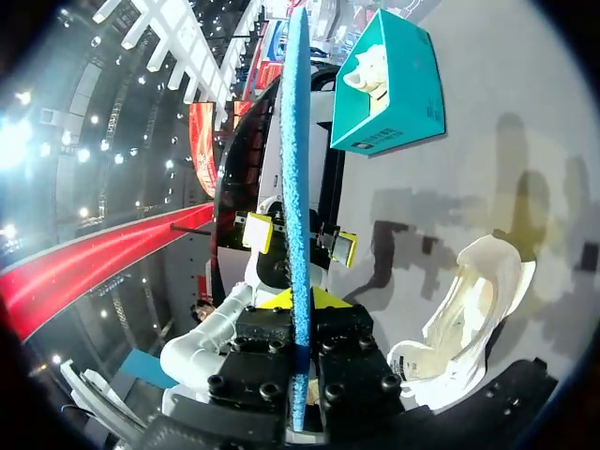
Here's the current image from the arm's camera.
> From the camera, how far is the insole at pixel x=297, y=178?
0.2 feet
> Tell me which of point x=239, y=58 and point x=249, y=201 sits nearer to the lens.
point x=249, y=201
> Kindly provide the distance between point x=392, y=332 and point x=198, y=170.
21.4 feet
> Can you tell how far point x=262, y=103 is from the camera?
7.9 feet
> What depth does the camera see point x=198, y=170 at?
18.3 feet
